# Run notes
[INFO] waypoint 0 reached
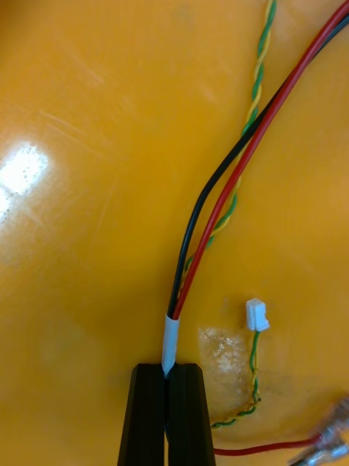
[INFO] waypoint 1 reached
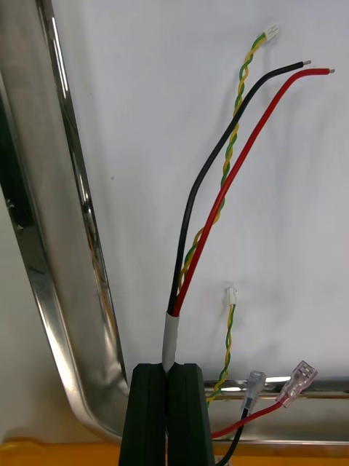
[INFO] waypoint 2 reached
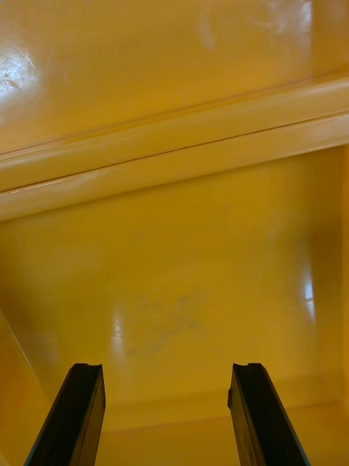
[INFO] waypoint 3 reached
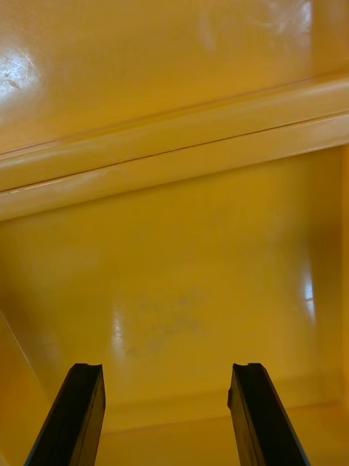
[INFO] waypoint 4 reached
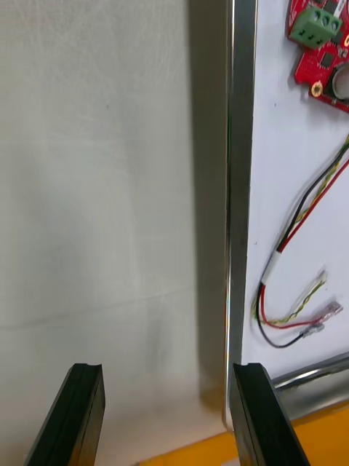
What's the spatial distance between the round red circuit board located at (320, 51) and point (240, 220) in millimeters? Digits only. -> 94
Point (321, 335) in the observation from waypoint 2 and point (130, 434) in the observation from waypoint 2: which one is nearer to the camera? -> point (321, 335) in the observation from waypoint 2
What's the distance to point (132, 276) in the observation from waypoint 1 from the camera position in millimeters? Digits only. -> 152
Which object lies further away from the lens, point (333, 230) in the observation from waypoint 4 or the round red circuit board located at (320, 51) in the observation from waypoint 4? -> point (333, 230) in the observation from waypoint 4
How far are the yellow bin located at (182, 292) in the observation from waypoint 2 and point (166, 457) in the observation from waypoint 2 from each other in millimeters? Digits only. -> 176
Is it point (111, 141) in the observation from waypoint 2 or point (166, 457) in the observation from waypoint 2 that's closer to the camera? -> point (111, 141) in the observation from waypoint 2
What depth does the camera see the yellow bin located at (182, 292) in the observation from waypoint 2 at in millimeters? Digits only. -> 250
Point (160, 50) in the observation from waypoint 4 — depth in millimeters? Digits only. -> 131
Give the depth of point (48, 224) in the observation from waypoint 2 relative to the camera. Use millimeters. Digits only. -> 229
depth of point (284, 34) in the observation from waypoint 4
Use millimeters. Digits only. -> 143
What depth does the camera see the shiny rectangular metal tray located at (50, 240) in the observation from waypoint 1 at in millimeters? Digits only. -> 121
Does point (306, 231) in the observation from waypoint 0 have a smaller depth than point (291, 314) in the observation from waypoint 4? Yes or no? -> Yes.
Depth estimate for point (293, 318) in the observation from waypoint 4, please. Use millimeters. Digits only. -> 219
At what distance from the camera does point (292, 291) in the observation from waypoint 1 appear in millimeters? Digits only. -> 149
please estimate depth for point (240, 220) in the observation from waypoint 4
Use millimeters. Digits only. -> 158
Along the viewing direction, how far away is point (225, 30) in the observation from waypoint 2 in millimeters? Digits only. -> 181
